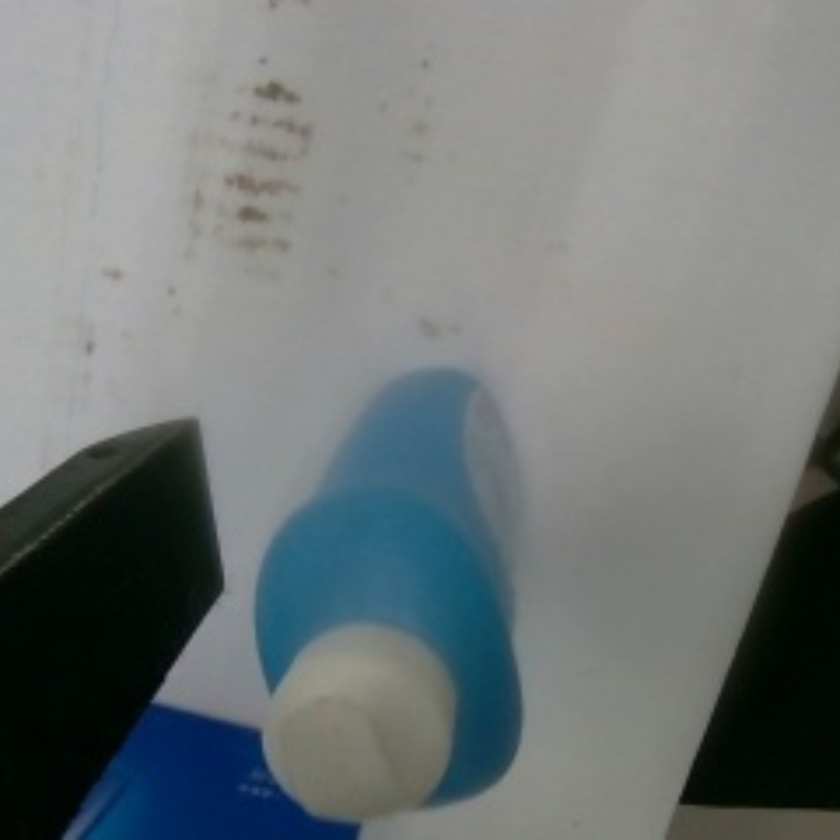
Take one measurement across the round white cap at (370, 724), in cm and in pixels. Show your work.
True size ≈ 3.1 cm
Edge pixels: (266, 710), (450, 736)
Apparent size = sqrt((450 - 266)^2 + (736 - 710)^2) = 186 px
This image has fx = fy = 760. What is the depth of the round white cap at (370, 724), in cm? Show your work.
Depth = focal length * true size / apparent size = 760 * 3.1 / 186 = 12.7 cm
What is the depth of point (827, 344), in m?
0.302
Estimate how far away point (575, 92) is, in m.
0.281
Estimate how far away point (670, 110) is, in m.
0.282
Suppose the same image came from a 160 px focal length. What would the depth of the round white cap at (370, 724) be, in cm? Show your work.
Depth = focal length * true size / apparent size = 160 * 3.1 / 186 = 2.7 cm
